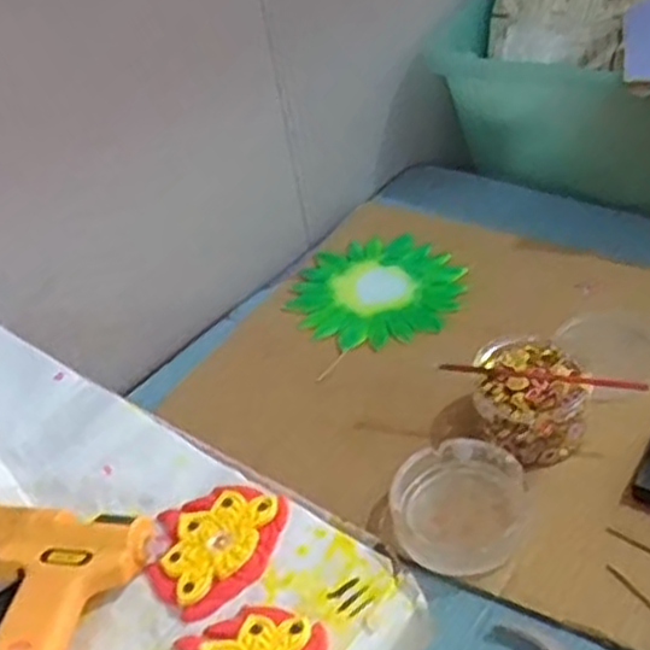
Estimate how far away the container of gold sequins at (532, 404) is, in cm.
73.9
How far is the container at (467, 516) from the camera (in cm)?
67.1
